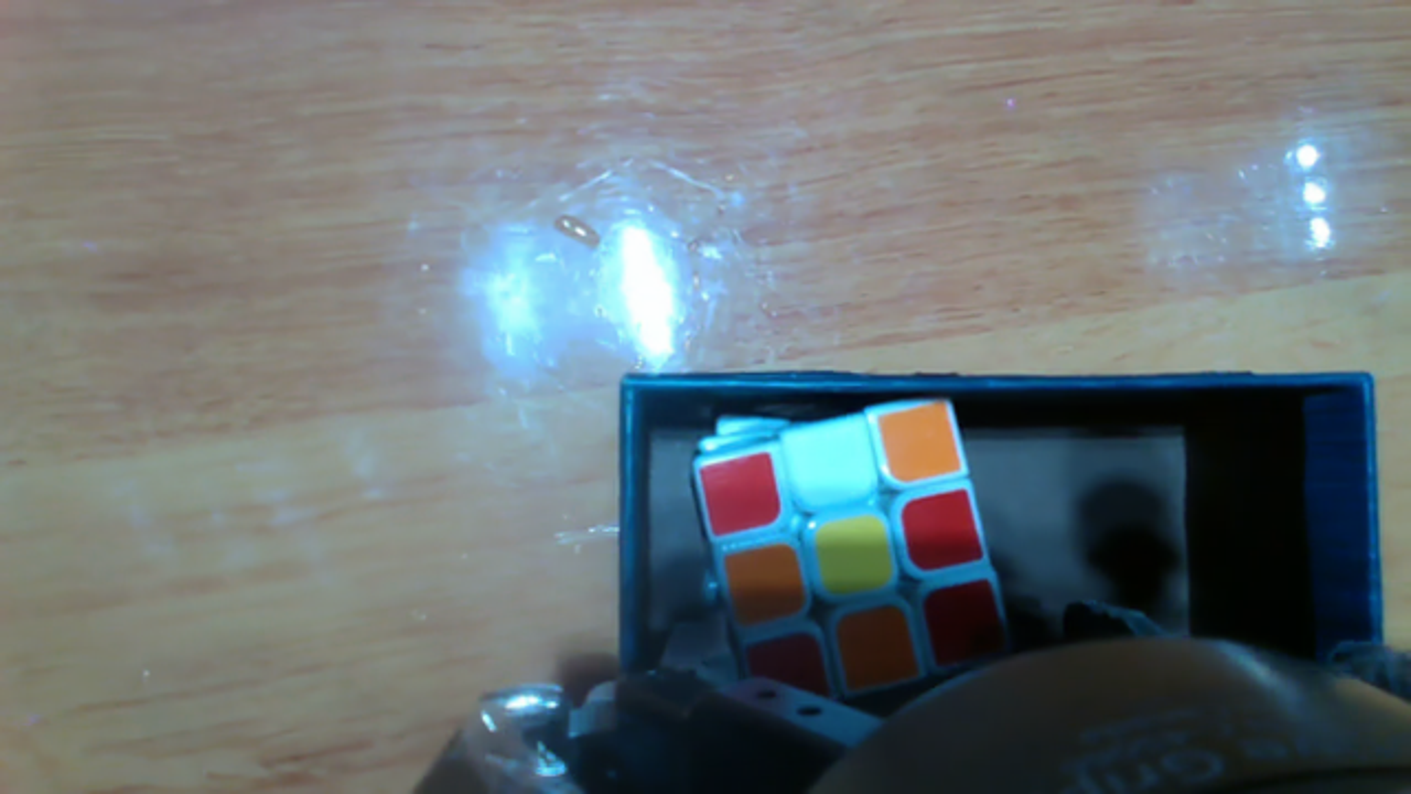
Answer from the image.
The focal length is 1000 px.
the multicoloured puzzle cube, width
about 5.1 centimeters
How far back from the lens is the multicoloured puzzle cube?
about 18.8 centimeters
